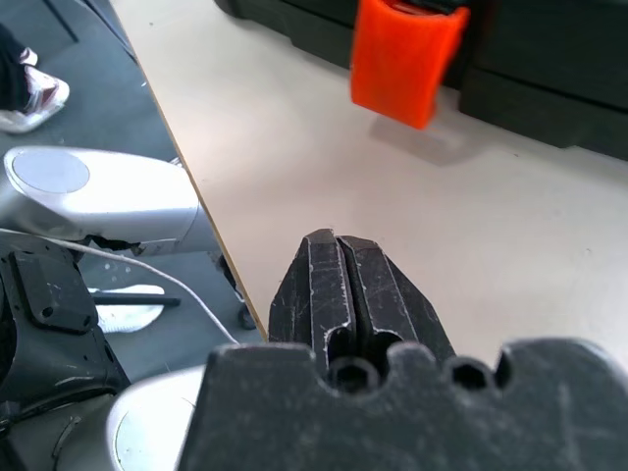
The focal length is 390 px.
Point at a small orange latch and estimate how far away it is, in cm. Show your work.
Pixel: (406, 43)
Edges: (354, 51), (445, 68)
Size in pixels = √((445 − 354)² + (68 − 51)²) = 93 px
Real size ≈ 2.8 cm
Depth = focal length × real size / size in pixels = 390 × 2.8 / 93 = 11.7 cm
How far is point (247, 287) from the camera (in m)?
0.14
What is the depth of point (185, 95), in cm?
17.4
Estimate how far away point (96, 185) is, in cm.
33.6
